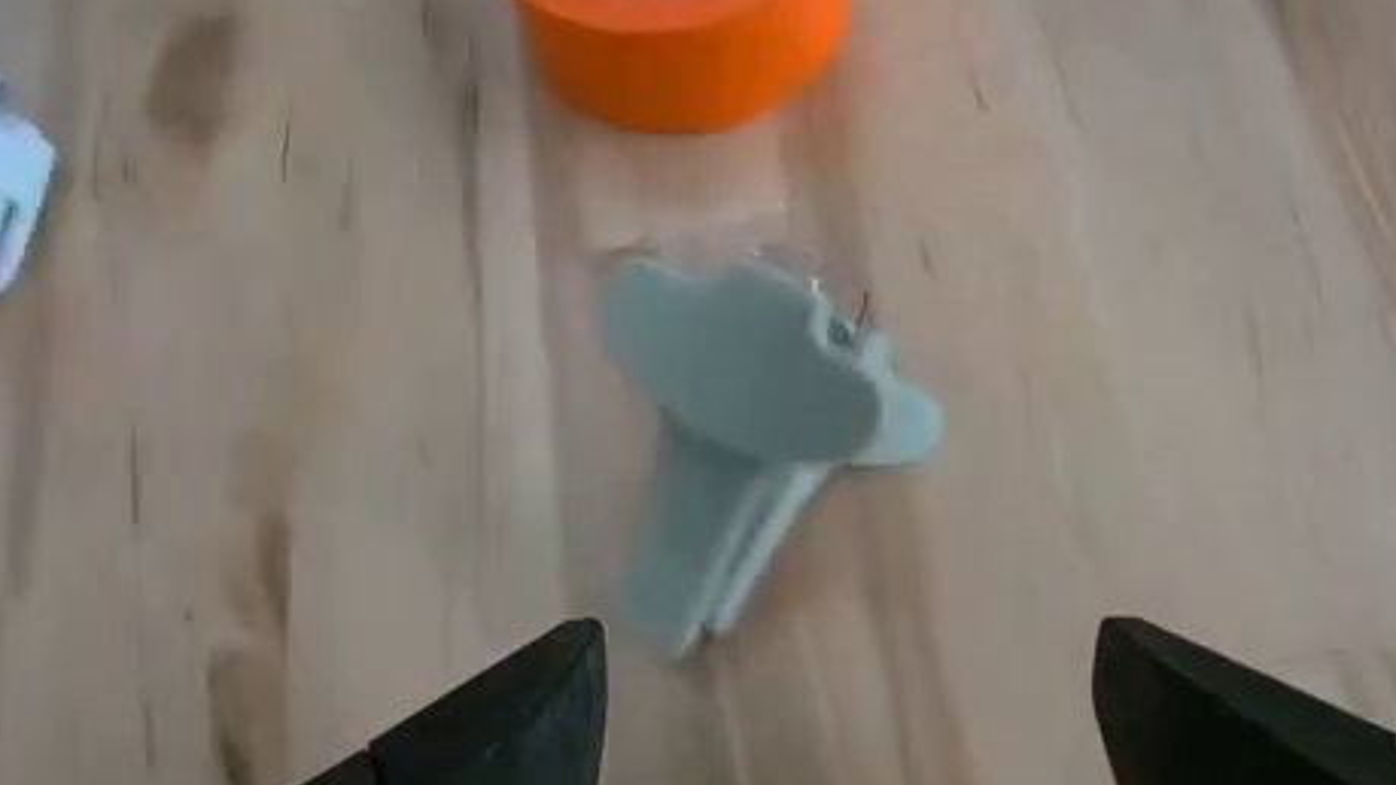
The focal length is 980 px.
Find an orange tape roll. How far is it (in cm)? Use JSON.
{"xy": [676, 50], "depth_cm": 16.0}
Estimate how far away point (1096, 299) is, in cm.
15.9
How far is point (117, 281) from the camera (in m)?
0.180
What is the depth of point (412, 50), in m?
0.192
